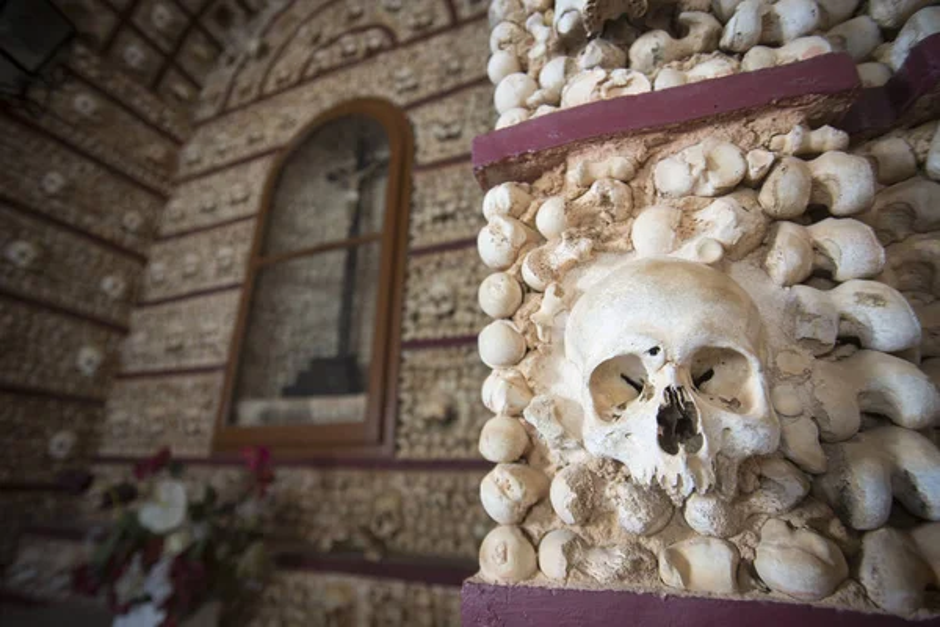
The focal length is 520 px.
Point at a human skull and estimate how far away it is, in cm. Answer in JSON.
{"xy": [672, 373], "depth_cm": 31.3}
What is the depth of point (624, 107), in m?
0.410
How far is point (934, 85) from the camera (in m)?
0.367
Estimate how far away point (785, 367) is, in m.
0.343
